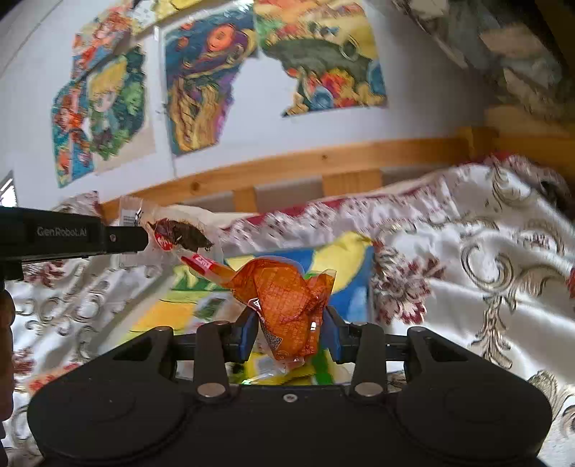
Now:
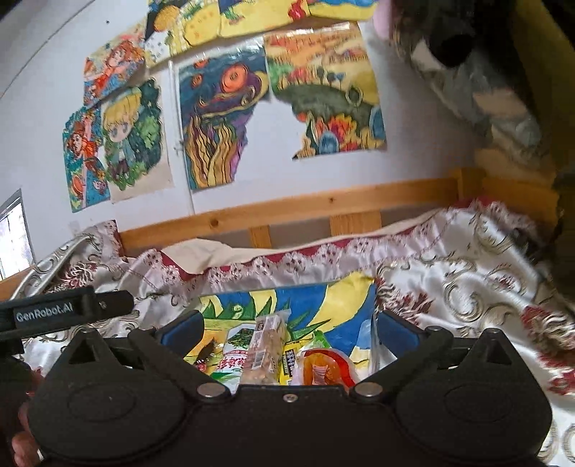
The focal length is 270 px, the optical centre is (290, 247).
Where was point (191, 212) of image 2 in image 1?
[172, 177]
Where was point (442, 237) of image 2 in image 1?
[453, 196]
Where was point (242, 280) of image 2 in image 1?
[220, 247]
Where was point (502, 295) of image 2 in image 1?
[538, 255]
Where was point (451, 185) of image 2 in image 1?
[460, 145]
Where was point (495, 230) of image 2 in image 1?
[518, 183]
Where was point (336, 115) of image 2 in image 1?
[330, 69]
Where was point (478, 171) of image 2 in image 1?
[490, 130]
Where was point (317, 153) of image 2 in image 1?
[310, 109]
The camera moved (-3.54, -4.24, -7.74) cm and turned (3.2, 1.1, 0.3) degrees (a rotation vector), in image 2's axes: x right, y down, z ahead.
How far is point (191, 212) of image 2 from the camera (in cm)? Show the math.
In image 1: (172, 177)
Lens distortion: too large to triangulate
Estimated depth: about 71.1 cm
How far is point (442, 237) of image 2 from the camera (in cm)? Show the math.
In image 1: (453, 196)
Lens distortion: too large to triangulate
Estimated depth: about 44.3 cm
